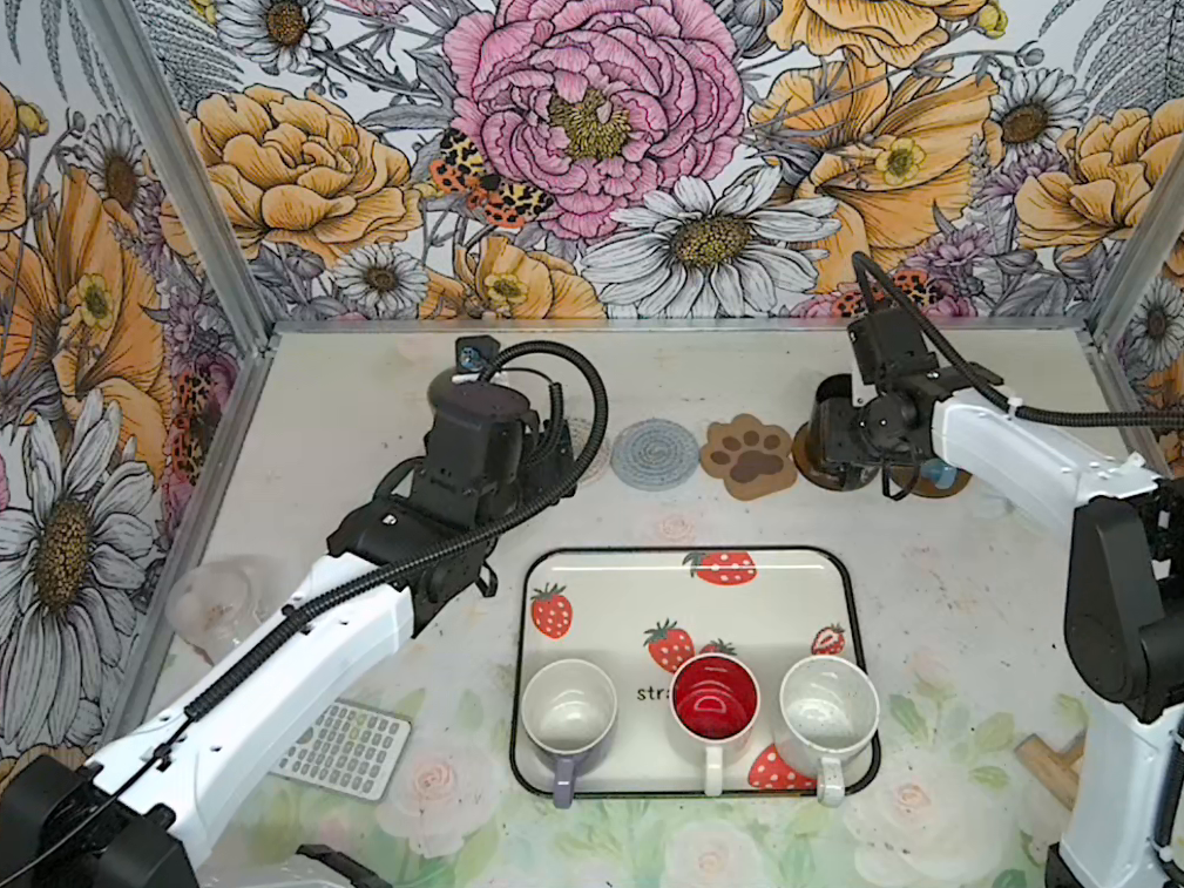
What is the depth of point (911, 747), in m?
0.870
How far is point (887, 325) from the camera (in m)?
0.803
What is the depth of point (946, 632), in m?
0.954
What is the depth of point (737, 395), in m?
1.168
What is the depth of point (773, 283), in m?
1.245
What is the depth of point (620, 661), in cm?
93.1
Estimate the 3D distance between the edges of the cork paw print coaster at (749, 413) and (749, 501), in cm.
12.0
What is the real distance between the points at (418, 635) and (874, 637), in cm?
54.3
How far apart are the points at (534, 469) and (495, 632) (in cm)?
28.8
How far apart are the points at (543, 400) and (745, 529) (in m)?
0.315
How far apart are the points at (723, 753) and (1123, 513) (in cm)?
41.9
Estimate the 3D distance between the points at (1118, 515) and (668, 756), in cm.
50.2
